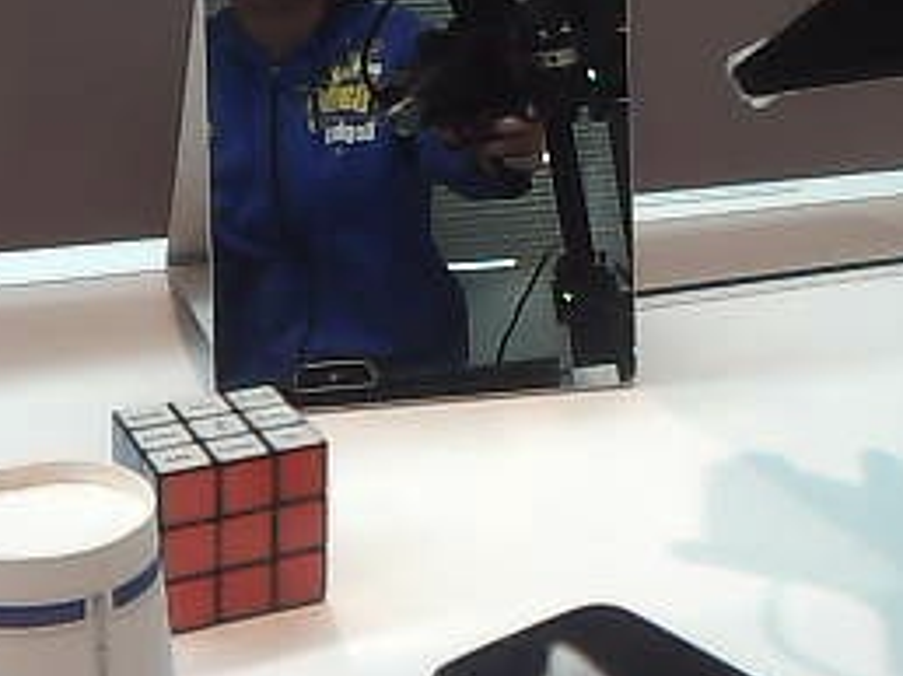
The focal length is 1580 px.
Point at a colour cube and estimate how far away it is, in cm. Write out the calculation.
Position in the image: (232, 460)
Edges: (208, 396), (254, 615)
Apparent span = √((254 − 208)² + (615 − 396)²) = 224 px
Real span ≈ 7.6 cm
Distance = focal length × real span ÷ apparent span = 1580 × 7.6 ÷ 224 = 53.6 cm
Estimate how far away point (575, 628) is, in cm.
51.4
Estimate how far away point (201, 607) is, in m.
0.51
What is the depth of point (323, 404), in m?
0.70
